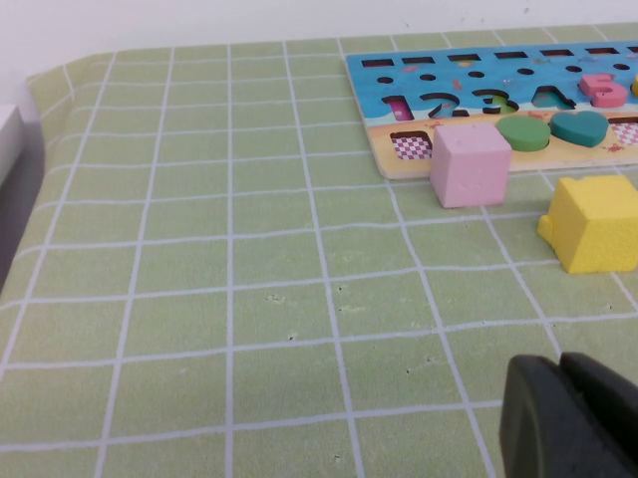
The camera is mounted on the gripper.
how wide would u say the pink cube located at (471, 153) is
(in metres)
0.045
